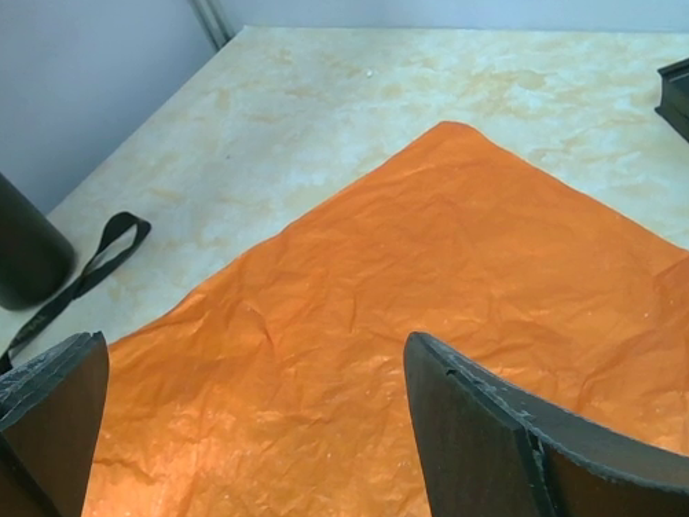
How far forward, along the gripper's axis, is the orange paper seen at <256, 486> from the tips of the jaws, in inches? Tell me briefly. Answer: The approach-axis offset between the TCP and the orange paper seen at <256, 486> is 2.4 in.
